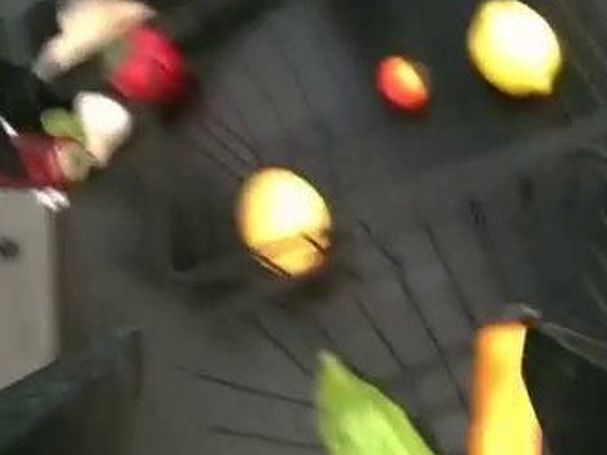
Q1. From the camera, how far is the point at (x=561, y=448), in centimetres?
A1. About 9.5 cm

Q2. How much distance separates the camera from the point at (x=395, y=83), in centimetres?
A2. About 46.8 cm

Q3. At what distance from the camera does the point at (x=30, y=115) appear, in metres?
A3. About 0.466 m

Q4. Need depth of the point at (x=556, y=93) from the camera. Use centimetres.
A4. About 44.6 cm

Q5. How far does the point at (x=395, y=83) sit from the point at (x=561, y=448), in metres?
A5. About 0.401 m

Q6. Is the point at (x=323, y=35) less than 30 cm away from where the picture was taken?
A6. No

